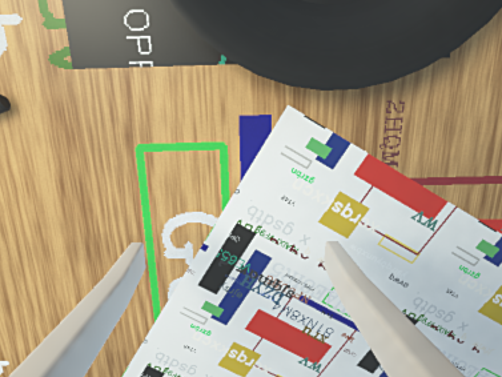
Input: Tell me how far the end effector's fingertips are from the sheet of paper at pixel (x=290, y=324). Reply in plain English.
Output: 0.076 m away.
